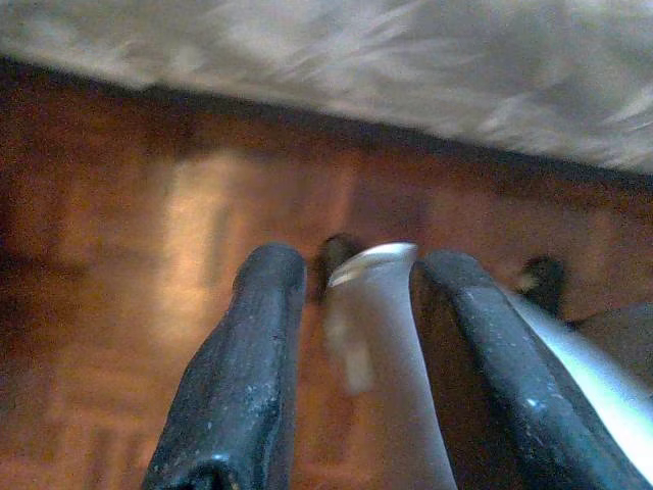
Camera-to-wooden floor near (122, 305) range? A rough figure will do.
69 centimetres.
Based on this photo, what's the distance between the wooden floor near (122, 305) and the spot at pixel (431, 204)? A rough figure will do.
54 centimetres.
Tell me the distance from the camera to the spot at pixel (356, 192). A rough figure will do.
65 centimetres.
How far does the spot at pixel (575, 37) lie from the point of view of this shot? A rough figure will do.
28 centimetres.
Hey, which is nearer the camera, the spot at pixel (431, 204) or the spot at pixel (420, 334)?
The spot at pixel (420, 334).
Which is the far one, the spot at pixel (482, 130) or the spot at pixel (335, 74)?
The spot at pixel (482, 130).
Estimate the camera's range to the spot at pixel (174, 80). A rough figure will do.
41 centimetres.
Any idea how far the spot at pixel (356, 192) is from the spot at pixel (575, 37)? A rough figure will do.
40 centimetres.
